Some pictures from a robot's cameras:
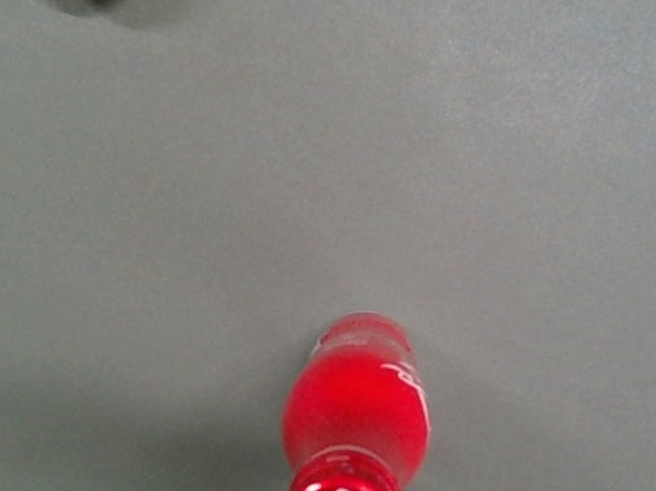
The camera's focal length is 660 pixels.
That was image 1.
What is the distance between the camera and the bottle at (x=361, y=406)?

18.3cm

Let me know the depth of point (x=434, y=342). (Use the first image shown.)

32.4cm

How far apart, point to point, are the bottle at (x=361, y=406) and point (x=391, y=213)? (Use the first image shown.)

15.4cm

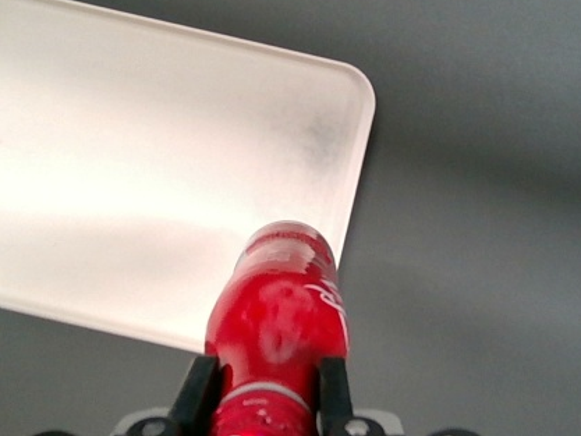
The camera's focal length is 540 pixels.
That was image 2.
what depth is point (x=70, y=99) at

46.1cm

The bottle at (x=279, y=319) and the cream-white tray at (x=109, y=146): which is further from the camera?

The cream-white tray

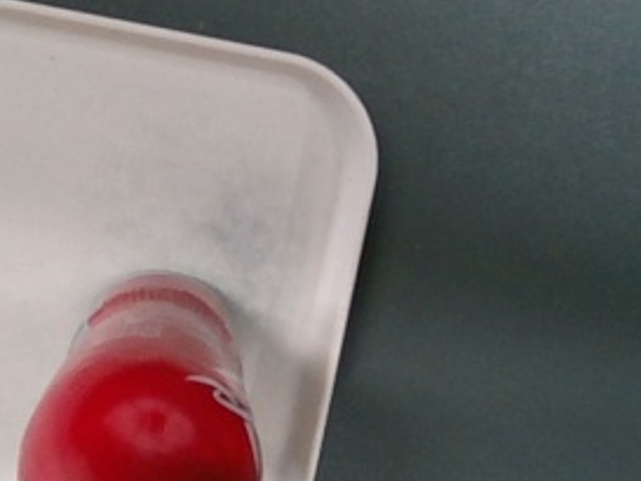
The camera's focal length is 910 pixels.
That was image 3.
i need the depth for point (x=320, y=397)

30.4cm

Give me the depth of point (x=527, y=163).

31.8cm

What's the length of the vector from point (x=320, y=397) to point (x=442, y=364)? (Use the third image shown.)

4.3cm

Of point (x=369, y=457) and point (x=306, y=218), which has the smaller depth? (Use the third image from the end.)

Point (x=369, y=457)

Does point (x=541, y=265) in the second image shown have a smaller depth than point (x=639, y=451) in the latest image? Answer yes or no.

No

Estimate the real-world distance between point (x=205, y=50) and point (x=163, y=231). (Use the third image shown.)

6.1cm

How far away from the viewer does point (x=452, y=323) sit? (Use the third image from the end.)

32.3cm

